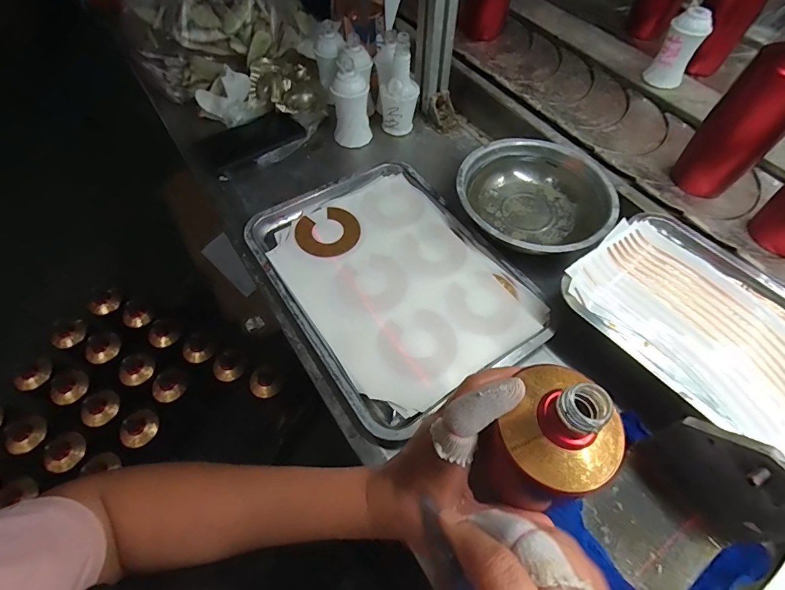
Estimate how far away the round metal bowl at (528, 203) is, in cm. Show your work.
Endpoints: (457, 195), (617, 195)
Actual size ≈ 21.4 cm
Size in the image = 617 − 457 = 160 px
Focal length ≈ 410 px
Distance from the camera = focal length × actual size ÷ size in the image = 410 × 21.4 ÷ 160 = 54.8 cm
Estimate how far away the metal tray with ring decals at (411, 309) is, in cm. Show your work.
Endpoints: (254, 214), (408, 438)
Actual size ≈ 33.2 cm
Size in the image = √((408 − 254)² + (438 − 214)²) = 272 px
Distance from the camera = focal length × actual size ÷ size in the image = 410 × 33.2 ÷ 272 = 50.0 cm
